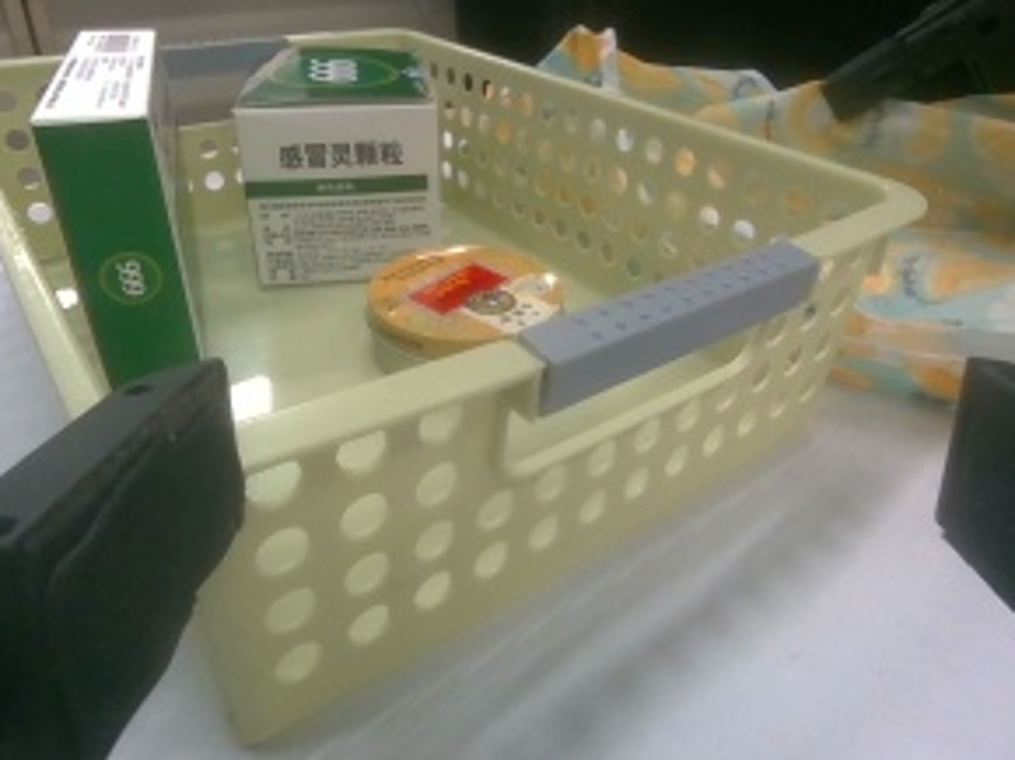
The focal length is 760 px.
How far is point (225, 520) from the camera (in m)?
0.09
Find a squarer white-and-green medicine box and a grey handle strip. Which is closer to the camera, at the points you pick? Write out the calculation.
Squarer white-and-green medicine box: at (341, 183), depth ≈ 29.8 cm
Grey handle strip: at (670, 323), depth ≈ 14.1 cm
Comparison: 14.1 < 29.8
Closer: grey handle strip
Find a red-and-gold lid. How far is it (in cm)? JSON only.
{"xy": [467, 302], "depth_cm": 26.5}
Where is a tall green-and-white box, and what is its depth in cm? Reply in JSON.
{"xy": [110, 197], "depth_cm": 20.7}
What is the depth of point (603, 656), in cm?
17.6
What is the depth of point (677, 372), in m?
0.27
